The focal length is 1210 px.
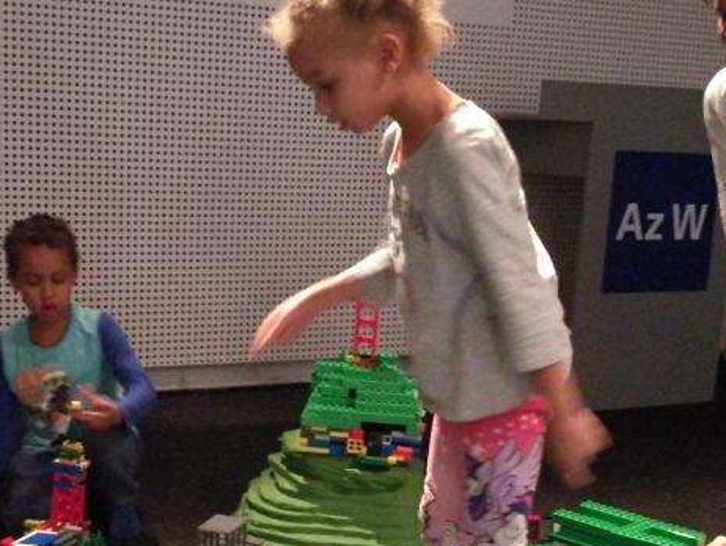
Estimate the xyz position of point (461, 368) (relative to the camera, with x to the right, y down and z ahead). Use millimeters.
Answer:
(163, 162, 2049)

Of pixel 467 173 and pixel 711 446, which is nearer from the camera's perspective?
pixel 467 173

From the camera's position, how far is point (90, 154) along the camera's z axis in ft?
15.8

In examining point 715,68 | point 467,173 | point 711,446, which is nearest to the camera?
point 467,173

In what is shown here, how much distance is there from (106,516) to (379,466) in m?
0.83

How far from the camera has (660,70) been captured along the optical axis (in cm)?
611

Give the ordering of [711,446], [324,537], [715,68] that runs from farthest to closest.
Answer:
[715,68]
[711,446]
[324,537]

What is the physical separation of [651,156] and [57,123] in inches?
94.4

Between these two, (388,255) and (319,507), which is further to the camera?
(319,507)

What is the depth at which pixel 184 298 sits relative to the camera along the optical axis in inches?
201

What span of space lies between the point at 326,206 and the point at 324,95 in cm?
340

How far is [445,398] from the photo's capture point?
207cm

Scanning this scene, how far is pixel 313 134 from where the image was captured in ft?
17.5

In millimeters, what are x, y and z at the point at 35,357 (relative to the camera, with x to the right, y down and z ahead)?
(-932, 239, 3380)

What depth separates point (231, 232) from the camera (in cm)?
517

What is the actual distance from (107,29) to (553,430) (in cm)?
338

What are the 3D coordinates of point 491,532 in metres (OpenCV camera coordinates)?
(0.23, 0.46, 2.14)

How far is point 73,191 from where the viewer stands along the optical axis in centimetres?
480

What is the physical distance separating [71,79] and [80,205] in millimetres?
489

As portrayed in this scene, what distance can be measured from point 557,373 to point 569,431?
12 centimetres

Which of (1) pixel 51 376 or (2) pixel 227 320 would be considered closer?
(1) pixel 51 376

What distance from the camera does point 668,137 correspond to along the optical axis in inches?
204

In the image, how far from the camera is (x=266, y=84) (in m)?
5.18
